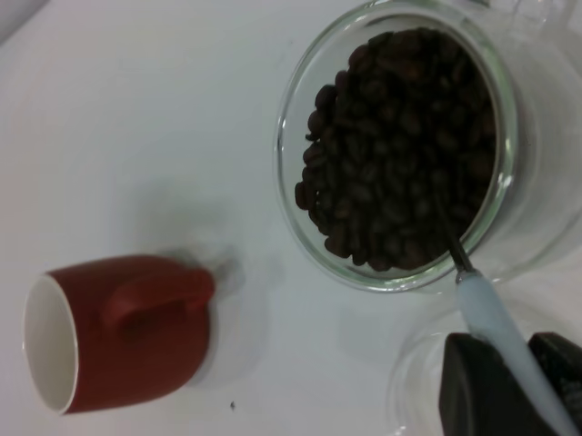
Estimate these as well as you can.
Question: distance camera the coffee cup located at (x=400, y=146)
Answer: The camera is 16.6 centimetres from the coffee cup located at (x=400, y=146).

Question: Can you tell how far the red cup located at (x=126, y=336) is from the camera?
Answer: The depth is 30.6 centimetres.

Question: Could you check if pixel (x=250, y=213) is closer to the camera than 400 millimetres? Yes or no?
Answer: yes

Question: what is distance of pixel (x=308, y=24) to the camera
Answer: Roughly 28.6 centimetres from the viewpoint.

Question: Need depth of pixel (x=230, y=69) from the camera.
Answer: I'd estimate 33.0 centimetres.

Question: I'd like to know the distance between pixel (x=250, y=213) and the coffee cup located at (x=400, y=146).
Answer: Roughly 16.7 centimetres.

